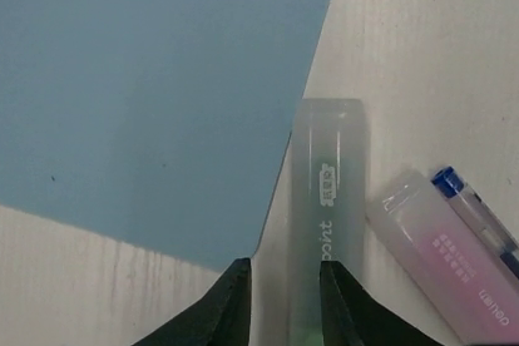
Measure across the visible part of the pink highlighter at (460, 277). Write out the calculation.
Real size ~ 2.4 cm
Endpoints: (433, 302), (489, 252)
Size in the image = sqrt((489 - 433)**2 + (302 - 252)**2) = 75 px
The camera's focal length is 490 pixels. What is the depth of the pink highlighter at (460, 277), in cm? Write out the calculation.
Depth = focal length * real size / size in the image = 490 * 2.4 / 75 = 15.7 cm
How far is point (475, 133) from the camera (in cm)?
16.4
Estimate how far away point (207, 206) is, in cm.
16.7
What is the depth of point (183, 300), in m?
0.170
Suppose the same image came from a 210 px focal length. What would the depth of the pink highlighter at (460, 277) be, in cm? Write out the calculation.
Depth = focal length * real size / size in the image = 210 * 2.4 / 75 = 6.7 cm
